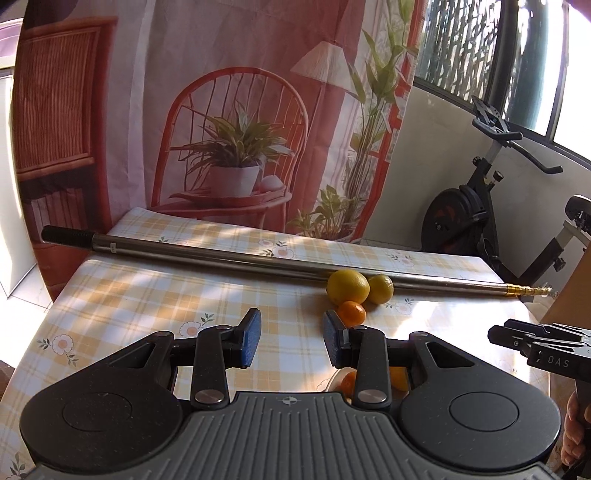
Estimate how far the point at [202, 76] lies from the point at [110, 292] in the physical scene. Report lengths in metres.
Answer:
0.456 m
Estimate how far the point at [181, 62] lies from the point at [217, 115] in the physical scene. Report lengths in metres.
Answer:
0.154 m
Estimate how far the point at [474, 147] lies from the point at [414, 145] in the physical scene. Report lengths in metres.
Answer:
0.433 m
Estimate how far from the lens the point at [217, 115] is. Report lengths in metres.
Answer:
0.554 m
depth from camera for the point at [228, 124]
Report lengths in metres.
Answer:
0.583 m
Is the point at [474, 147] in excess of 0.9 m from the lens?
Answer:
Yes
What depth would a depth sensor at the camera report for the point at [181, 62] in metres?
Answer:
0.433 m
